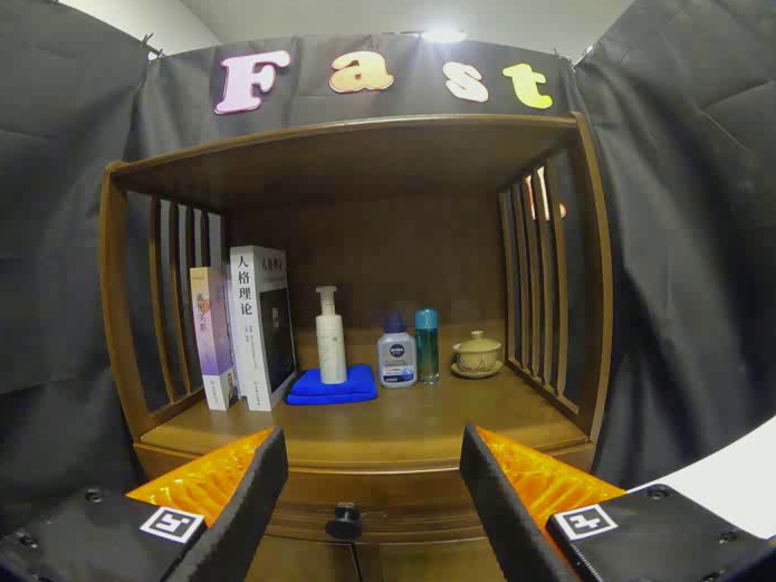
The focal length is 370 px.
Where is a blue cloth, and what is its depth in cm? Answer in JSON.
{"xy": [313, 392], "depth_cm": 47.1}
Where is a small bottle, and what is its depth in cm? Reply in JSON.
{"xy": [393, 344], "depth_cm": 52.9}
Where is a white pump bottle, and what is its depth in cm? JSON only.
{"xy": [328, 322], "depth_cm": 54.1}
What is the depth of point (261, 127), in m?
1.090
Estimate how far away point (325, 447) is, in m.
0.333
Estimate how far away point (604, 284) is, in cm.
29.3
